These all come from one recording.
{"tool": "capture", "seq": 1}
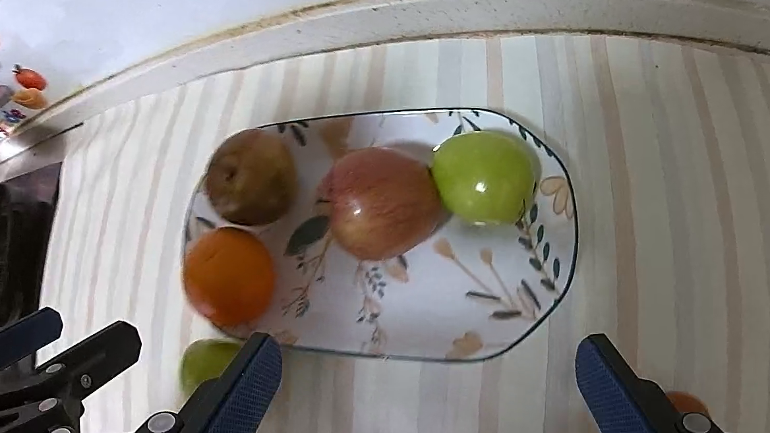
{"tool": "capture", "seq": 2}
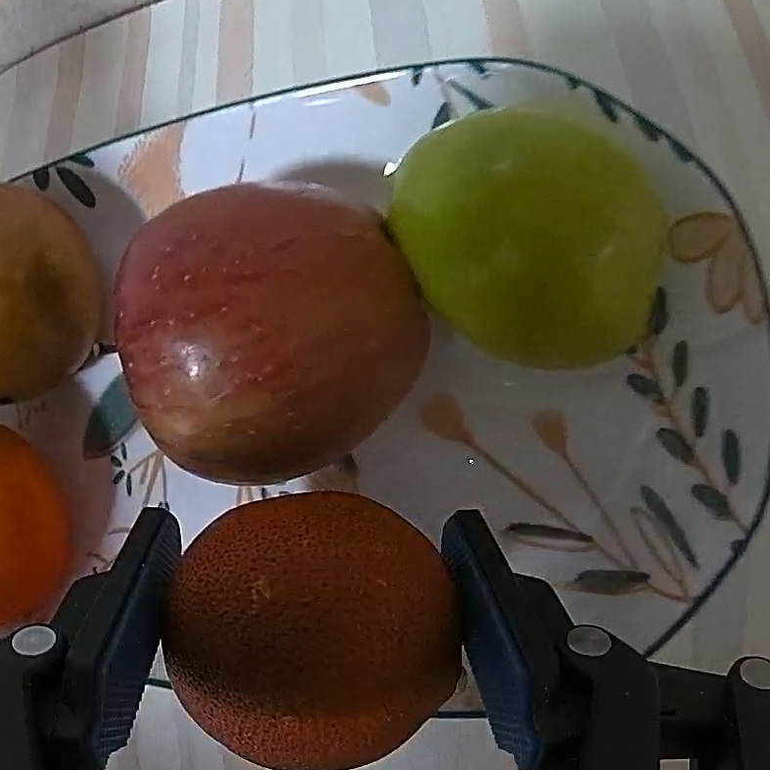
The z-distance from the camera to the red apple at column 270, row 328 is 4.2 inches.
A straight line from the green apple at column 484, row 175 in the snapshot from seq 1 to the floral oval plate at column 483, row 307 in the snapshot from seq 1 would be 3.1 inches long.
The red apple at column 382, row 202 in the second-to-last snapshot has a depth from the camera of 8.3 inches.
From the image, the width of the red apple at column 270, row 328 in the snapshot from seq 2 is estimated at 2.4 inches.
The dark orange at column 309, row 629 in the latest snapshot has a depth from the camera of 3.3 inches.
